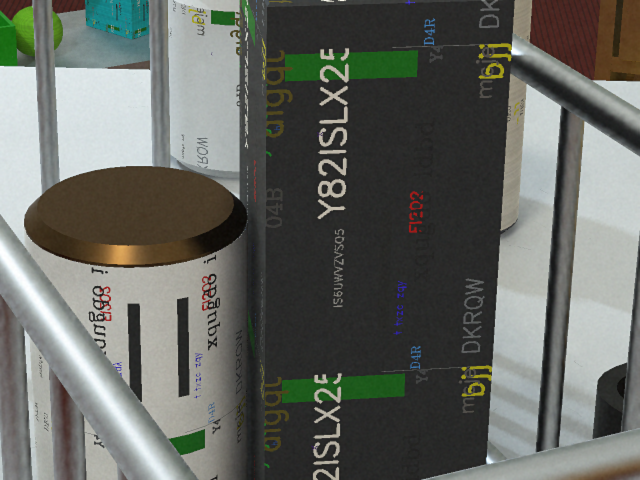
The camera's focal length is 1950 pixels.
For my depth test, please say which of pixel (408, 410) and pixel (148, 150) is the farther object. Pixel (148, 150)
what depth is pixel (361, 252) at 0.558 m
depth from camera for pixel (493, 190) 0.555 m
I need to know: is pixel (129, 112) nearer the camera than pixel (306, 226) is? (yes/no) No
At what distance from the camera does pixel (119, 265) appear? 0.548 m
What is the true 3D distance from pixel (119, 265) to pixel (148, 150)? 0.388 m
